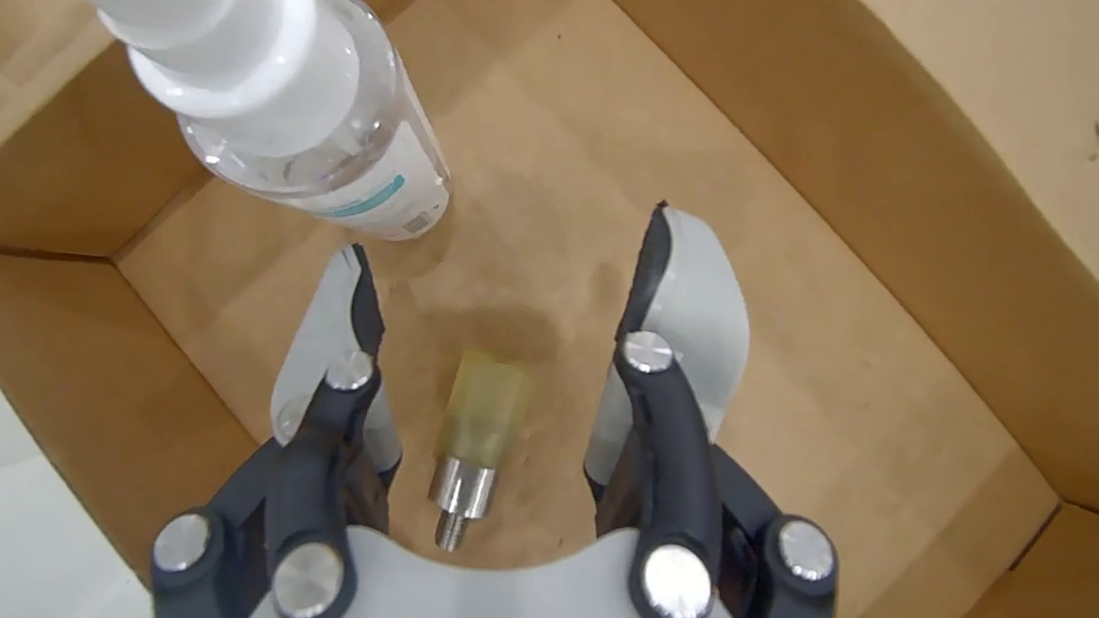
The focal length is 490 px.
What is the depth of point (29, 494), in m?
0.171
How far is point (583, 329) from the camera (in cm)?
17.0
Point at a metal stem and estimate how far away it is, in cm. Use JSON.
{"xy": [480, 429], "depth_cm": 15.5}
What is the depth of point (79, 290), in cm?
15.2
